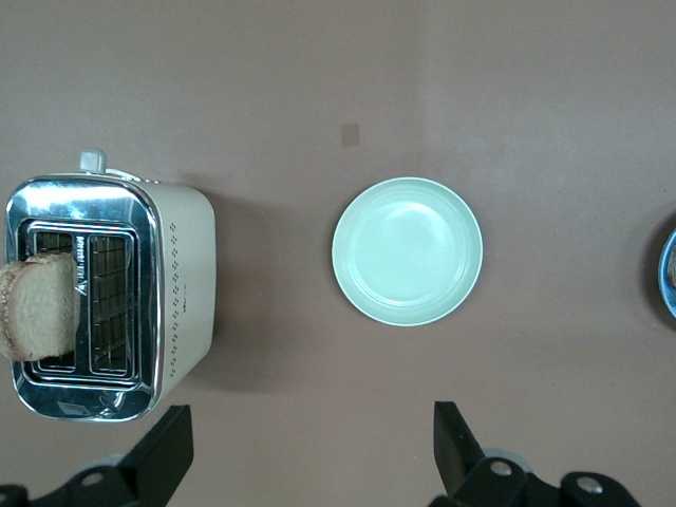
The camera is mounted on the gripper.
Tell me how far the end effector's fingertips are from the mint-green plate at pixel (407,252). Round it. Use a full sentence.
The straight-line distance between the gripper tips and the mint-green plate is 41 centimeters.
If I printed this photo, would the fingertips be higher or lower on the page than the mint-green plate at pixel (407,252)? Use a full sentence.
In the photo, the fingertips appear lower than the mint-green plate at pixel (407,252).
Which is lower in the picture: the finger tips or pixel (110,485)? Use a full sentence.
Pixel (110,485) is lower in the picture.
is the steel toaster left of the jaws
Yes.
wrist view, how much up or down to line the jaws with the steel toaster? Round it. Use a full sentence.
The up/down move of the end effector in its own frame that lines it up with the steel toaster is 6 centimeters up.
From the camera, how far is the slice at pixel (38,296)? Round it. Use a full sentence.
The slice at pixel (38,296) appears at a camera distance of 37 centimeters.
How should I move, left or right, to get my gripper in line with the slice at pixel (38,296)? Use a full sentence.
To center on the slice at pixel (38,296), the arm must translate left.
